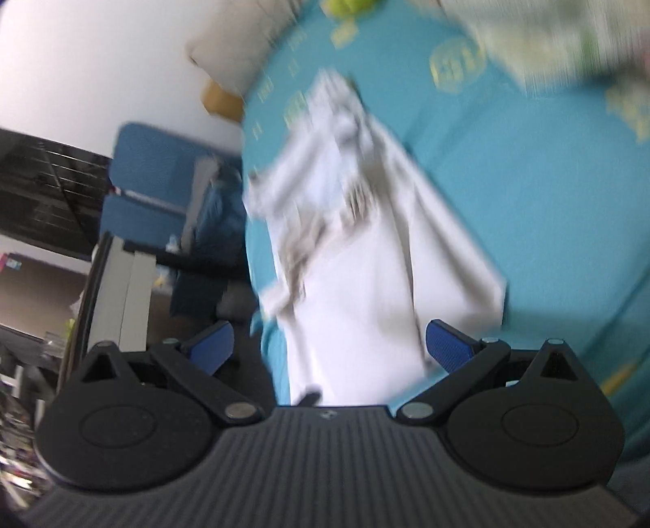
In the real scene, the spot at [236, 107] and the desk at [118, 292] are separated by 33.3 inches, point to point.
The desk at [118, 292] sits 27.3 inches from the camera.
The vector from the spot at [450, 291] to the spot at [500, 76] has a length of 8.0 inches.
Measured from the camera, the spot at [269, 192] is 16.5 inches away.
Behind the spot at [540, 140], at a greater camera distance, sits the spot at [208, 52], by 28.9 inches.
